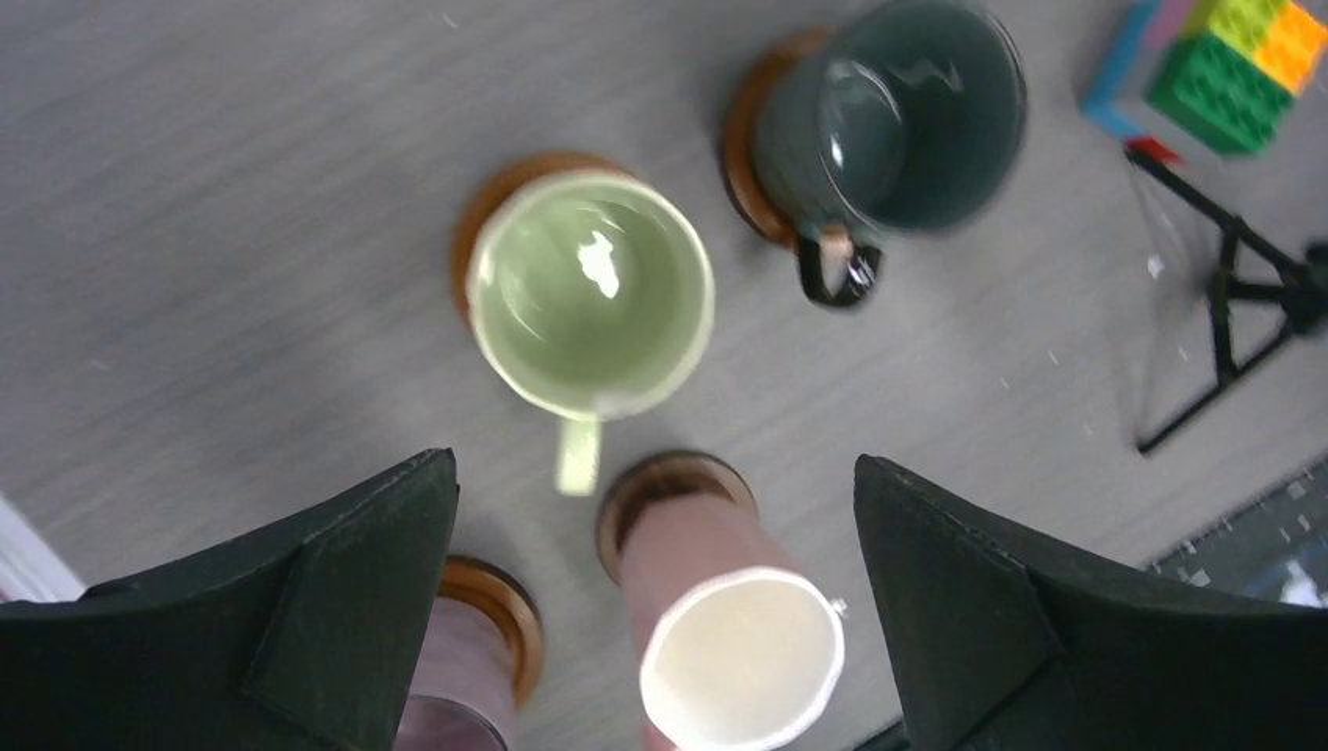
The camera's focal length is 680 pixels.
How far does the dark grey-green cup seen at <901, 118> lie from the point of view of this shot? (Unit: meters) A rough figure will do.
0.33 m

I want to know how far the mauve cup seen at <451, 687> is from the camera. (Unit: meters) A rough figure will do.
0.28 m

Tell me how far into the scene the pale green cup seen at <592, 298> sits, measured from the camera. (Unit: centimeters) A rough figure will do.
33 cm

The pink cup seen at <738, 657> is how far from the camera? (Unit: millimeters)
281 mm

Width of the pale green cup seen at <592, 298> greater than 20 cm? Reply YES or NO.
NO

